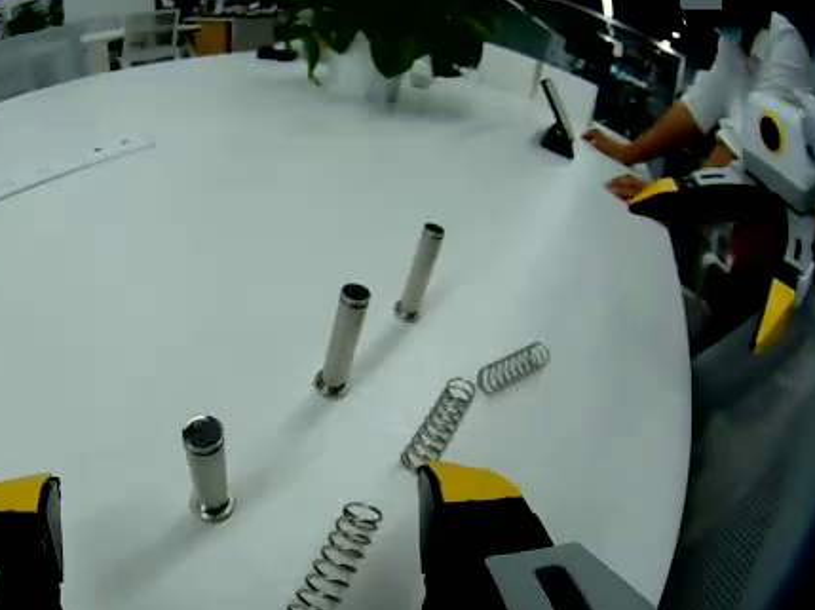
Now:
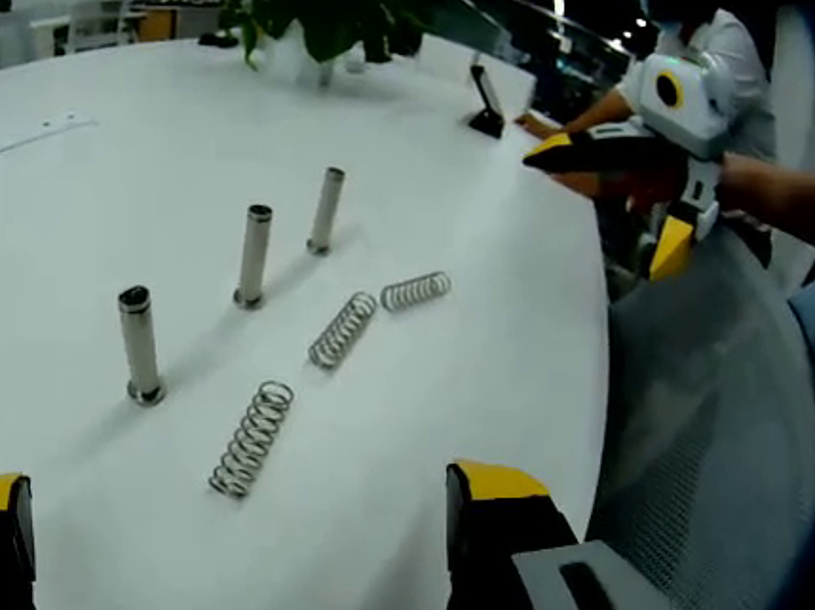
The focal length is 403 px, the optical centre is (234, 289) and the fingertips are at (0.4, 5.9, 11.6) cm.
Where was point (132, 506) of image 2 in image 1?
out of view
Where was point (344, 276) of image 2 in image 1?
[435, 349]
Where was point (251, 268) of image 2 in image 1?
[339, 357]
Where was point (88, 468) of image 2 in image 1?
[144, 592]
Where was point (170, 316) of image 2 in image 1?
[239, 404]
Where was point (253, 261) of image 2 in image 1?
[342, 349]
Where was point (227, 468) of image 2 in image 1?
[305, 601]
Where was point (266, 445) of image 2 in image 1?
[349, 574]
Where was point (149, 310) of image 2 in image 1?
[221, 450]
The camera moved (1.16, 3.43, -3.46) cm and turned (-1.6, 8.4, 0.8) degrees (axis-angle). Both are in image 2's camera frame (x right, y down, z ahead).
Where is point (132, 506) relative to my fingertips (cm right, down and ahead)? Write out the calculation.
Same point in image 1: out of view, so can't triangulate
Estimated depth ≈ 13.6 cm
Right of the camera ≈ -4.0 cm
Down from the camera ≈ 8.4 cm
From the fingertips = (right, down, depth) - fingertips = (-4.0, 8.4, 13.6) - (0.4, 5.9, 11.6) = (-4.4, 2.5, 2.0) cm
Between the fingers? no
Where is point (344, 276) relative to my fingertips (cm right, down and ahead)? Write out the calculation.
Same point in image 1: (435, 349)
Lens distortion: too large to triangulate
Estimated depth ≈ 25.3 cm
Right of the camera ≈ 7.1 cm
Down from the camera ≈ -0.8 cm
From the fingertips = (right, down, depth) - fingertips = (7.1, -0.8, 25.3) - (0.4, 5.9, 11.6) = (6.7, -6.7, 13.7) cm
Between the fingers? no
